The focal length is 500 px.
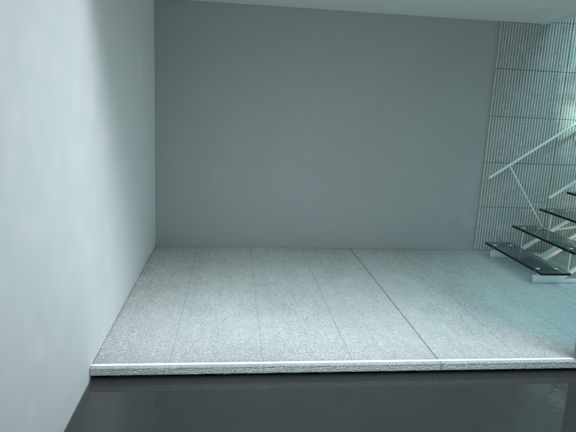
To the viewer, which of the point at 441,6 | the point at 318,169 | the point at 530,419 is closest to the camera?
the point at 530,419

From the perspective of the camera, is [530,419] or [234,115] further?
[234,115]

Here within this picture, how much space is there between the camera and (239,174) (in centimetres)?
421

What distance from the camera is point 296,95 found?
4139 mm

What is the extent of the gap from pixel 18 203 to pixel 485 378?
2224 mm

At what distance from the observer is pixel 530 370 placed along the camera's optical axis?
257cm

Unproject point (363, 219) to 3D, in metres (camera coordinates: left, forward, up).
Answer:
(-0.67, 4.41, -0.19)

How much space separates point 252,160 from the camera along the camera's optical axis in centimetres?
420

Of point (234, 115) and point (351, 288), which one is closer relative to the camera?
point (351, 288)

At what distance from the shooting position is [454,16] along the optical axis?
406 centimetres

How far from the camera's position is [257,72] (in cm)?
407

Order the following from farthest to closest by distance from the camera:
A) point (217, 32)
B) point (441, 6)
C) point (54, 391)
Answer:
point (217, 32)
point (441, 6)
point (54, 391)

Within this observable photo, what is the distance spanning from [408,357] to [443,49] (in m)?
2.74

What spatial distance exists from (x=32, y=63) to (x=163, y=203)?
2.67 meters

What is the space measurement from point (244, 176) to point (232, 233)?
510 millimetres

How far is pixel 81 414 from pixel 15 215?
1030mm

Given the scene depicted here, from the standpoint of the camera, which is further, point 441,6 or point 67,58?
point 441,6

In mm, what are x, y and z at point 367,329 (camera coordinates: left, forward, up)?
(-452, 2828, -744)

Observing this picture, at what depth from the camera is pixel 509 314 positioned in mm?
3143

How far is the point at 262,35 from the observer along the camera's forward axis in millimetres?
4020

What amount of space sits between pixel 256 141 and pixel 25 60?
2.72m

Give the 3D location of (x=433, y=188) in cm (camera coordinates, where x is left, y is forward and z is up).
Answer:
(-129, 442, 9)

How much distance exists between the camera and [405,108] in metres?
4.26
